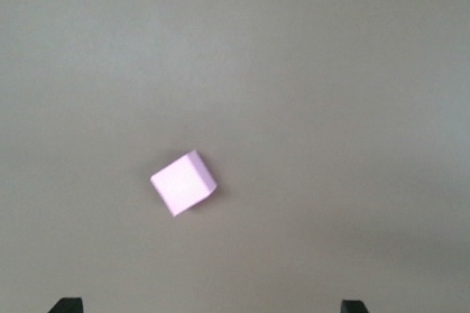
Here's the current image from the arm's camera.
Side to side, the width of the loose pink block is about 7.8 centimeters.
